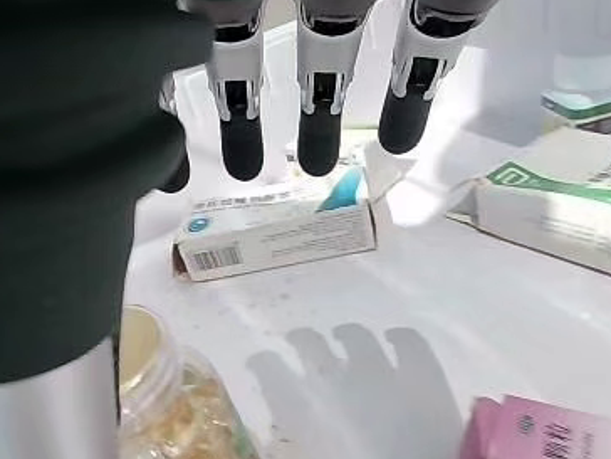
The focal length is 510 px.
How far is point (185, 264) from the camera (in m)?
0.33
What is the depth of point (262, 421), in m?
0.24
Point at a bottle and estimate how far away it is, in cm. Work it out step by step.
Position in the image: (591, 96)
Endpoints: (587, 129), (596, 40)
Apparent size = sqrt((596 - 587)^2 + (129 - 40)^2) = 89 px
Actual size ≈ 5.1 cm
Depth = focal length * actual size / apparent size = 510 * 5.1 / 89 = 29.2 cm
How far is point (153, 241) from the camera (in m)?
0.38
